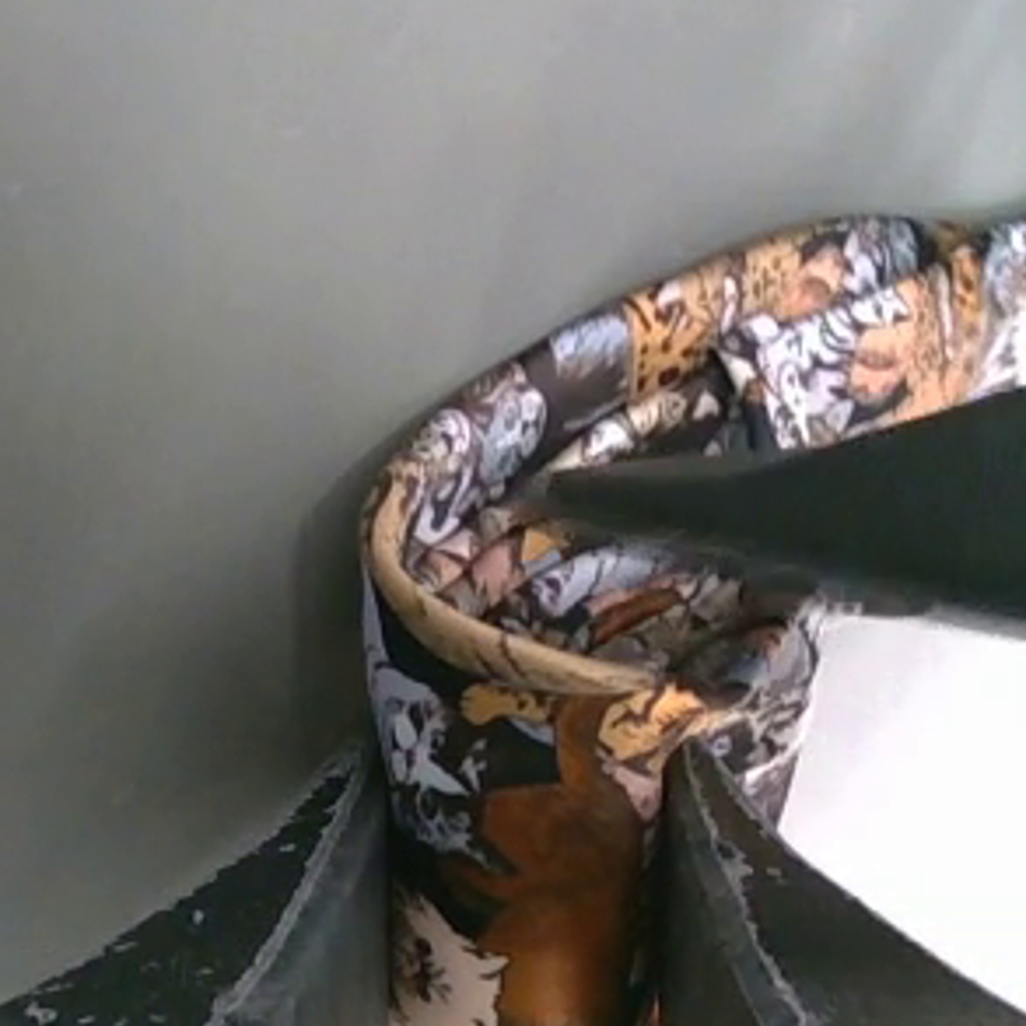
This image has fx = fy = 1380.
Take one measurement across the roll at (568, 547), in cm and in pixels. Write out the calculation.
Actual size ≈ 5.2 cm
Opposite edges: (400, 448), (807, 689)
Apparent size = √((807 − 400)² + (689 − 448)²) = 473 px
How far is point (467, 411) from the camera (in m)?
0.15
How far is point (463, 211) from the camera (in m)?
0.14
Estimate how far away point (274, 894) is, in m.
0.10
